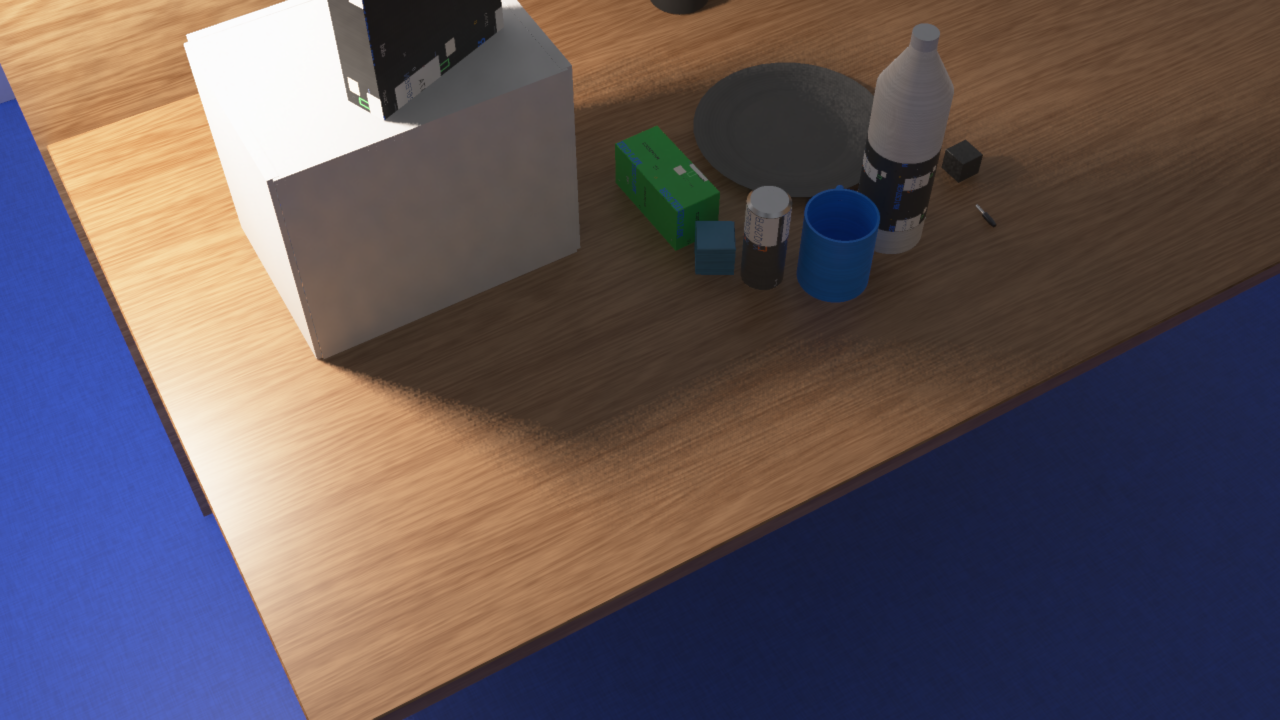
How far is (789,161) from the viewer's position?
1.868m

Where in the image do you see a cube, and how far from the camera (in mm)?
(715, 247), 1713 mm

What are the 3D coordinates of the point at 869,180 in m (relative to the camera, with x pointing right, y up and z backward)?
(0.275, 0.215, -1.701)

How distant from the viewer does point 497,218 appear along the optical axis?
1.653m

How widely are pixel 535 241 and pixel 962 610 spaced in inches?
46.95

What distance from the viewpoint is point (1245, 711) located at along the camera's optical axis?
2.376 meters

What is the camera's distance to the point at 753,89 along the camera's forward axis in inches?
76.69

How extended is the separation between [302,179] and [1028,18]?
1.136 meters

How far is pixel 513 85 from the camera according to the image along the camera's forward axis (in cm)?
152.8

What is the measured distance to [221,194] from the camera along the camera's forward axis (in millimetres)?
1834

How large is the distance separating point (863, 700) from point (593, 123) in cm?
110.0

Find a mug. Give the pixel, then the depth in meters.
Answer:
(836, 259), 1.662 meters

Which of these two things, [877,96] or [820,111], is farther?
[820,111]

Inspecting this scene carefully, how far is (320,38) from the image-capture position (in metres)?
1.576

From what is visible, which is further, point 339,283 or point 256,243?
point 256,243

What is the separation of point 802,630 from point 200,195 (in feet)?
4.142

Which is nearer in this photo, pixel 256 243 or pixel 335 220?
pixel 335 220

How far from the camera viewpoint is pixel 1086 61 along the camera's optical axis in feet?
6.563

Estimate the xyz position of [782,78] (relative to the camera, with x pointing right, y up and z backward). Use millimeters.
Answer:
(197, 389, -1960)
